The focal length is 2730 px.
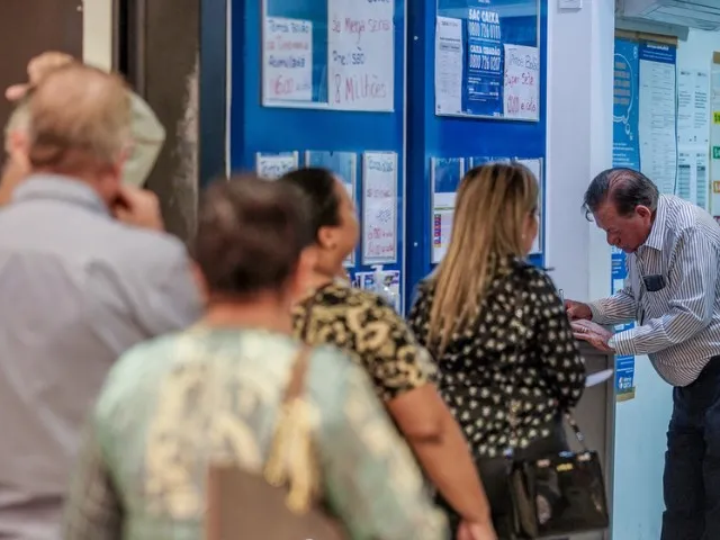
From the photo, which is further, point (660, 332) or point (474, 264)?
point (660, 332)

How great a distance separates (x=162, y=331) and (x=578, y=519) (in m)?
2.69

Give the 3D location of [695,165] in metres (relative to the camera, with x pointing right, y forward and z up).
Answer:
(1.71, 13.86, 0.53)

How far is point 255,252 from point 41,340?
34.1 inches

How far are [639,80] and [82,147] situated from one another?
8051 mm

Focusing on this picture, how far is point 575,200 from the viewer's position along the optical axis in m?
11.5

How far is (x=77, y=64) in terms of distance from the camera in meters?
5.57

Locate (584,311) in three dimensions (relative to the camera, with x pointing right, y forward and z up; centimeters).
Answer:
(92, 1121, -17)

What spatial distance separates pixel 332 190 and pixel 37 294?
203 cm

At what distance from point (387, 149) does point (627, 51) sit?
3.19m

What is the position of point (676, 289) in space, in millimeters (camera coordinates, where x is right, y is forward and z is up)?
(1296, 11164, -81)

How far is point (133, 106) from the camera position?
235 inches

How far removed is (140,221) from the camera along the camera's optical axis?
5422 millimetres

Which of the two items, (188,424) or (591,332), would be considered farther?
(591,332)

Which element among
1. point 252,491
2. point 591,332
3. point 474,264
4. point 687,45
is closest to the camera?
point 252,491

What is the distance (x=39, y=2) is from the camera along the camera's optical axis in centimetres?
786

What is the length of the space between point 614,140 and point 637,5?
644 millimetres

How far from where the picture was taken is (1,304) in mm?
4848

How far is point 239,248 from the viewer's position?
13.3ft

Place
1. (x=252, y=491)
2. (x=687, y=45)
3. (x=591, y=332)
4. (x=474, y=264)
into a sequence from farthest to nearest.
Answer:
(x=687, y=45), (x=591, y=332), (x=474, y=264), (x=252, y=491)

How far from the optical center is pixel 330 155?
360 inches

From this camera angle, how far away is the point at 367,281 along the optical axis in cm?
960

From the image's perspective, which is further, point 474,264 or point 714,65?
point 714,65
